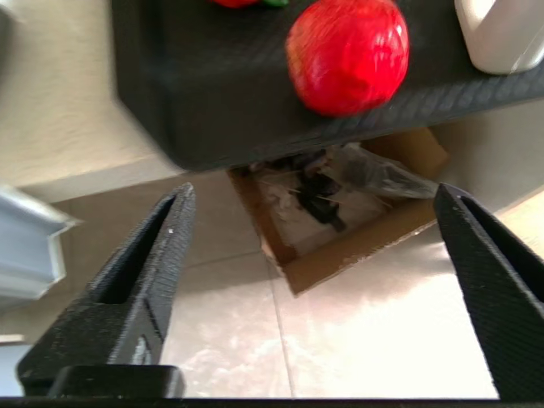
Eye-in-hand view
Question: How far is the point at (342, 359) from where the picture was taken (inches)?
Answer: Around 43.3in.

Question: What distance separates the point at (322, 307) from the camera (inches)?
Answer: Around 45.1in.

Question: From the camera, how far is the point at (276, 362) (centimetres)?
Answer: Around 110.6cm.

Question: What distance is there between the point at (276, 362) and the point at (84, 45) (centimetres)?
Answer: Around 100.0cm.

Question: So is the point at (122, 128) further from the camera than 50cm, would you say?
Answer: No.

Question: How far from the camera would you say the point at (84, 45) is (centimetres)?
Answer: Around 36.1cm.

